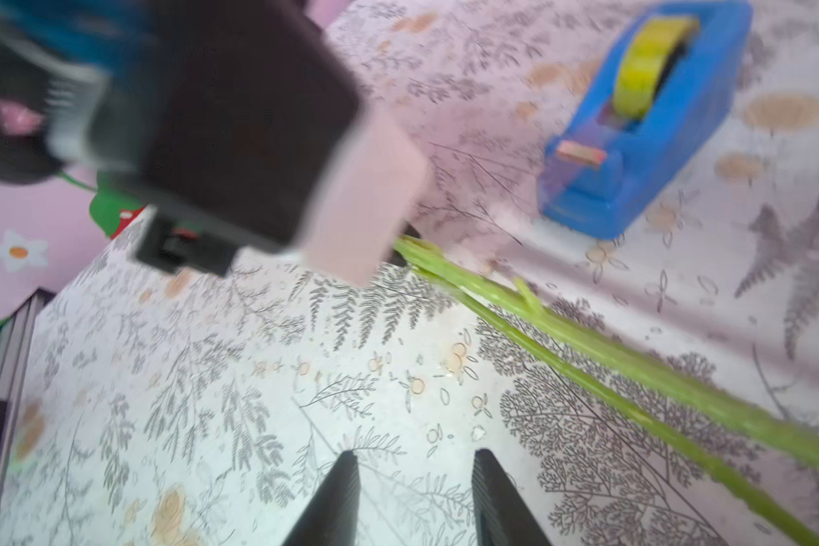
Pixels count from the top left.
Prompt: lateral delta fingertips to the yellowish roll at x=664, y=33
No need to be exact.
Response: Right by 12 cm.

Prompt: What's the remaining forward stroke to the yellowish roll at x=664, y=33? No need to be exact.
Response: 13 cm.

Prompt: On the wrist camera, does the arm need to shift up or down to be pointed dead at the yellowish roll at x=664, y=33?
Response: Up.

